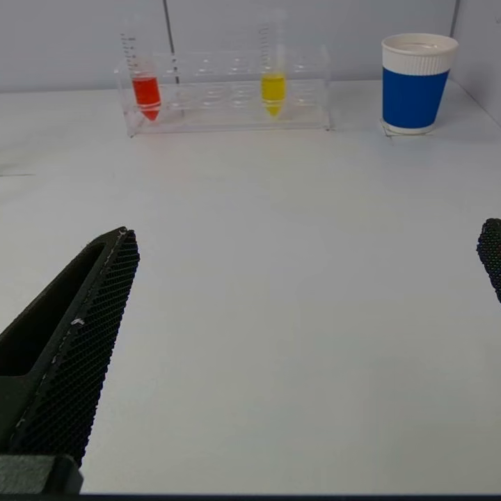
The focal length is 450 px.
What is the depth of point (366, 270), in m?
0.330
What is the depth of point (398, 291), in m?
0.312
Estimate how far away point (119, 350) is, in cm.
28.0
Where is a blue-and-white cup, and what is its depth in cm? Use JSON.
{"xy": [417, 53], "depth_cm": 44.6}
